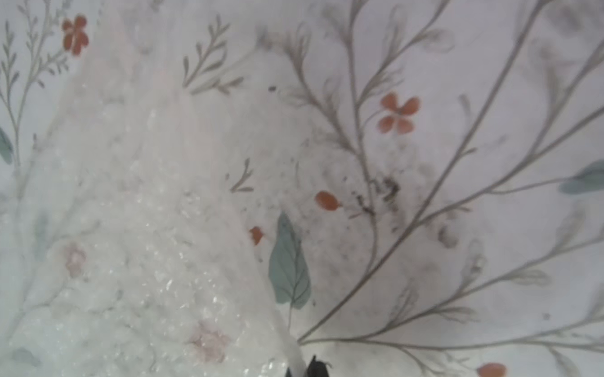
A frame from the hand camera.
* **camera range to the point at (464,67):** 85 mm
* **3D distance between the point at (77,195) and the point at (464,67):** 158 mm
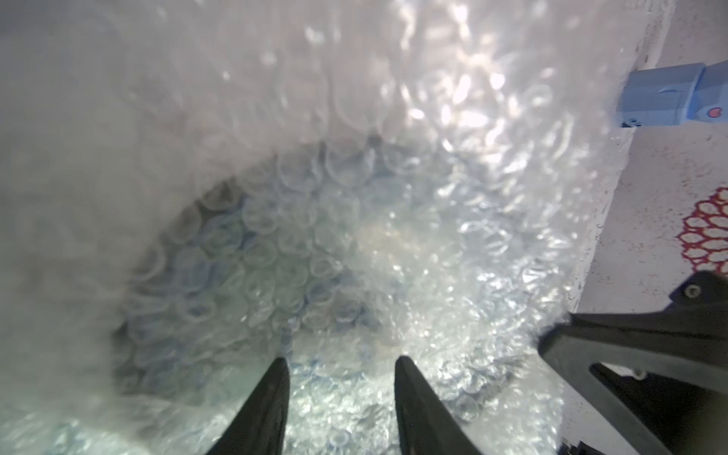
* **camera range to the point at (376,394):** 128 mm
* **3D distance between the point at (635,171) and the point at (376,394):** 597 mm
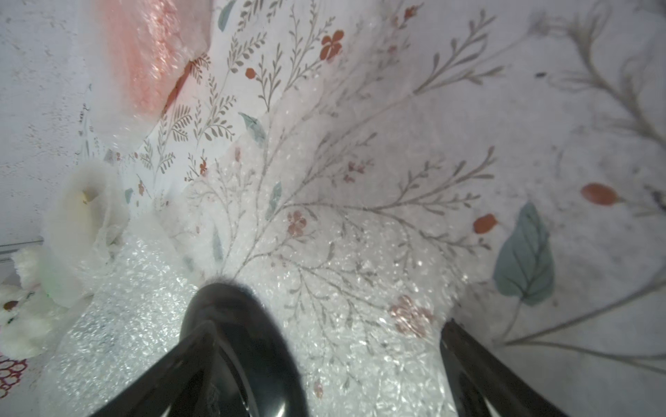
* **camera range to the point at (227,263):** 186 mm
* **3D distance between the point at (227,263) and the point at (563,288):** 194 mm
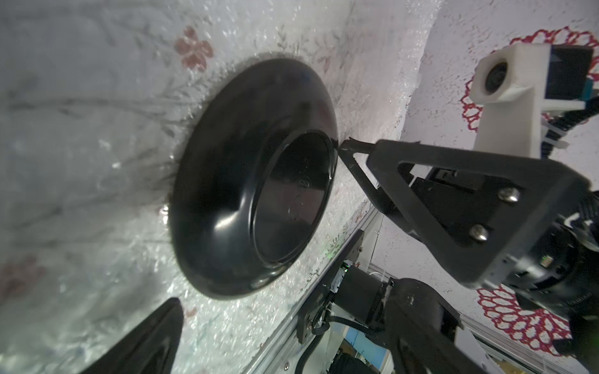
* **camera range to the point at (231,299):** 129 mm
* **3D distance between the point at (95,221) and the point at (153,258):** 26 mm
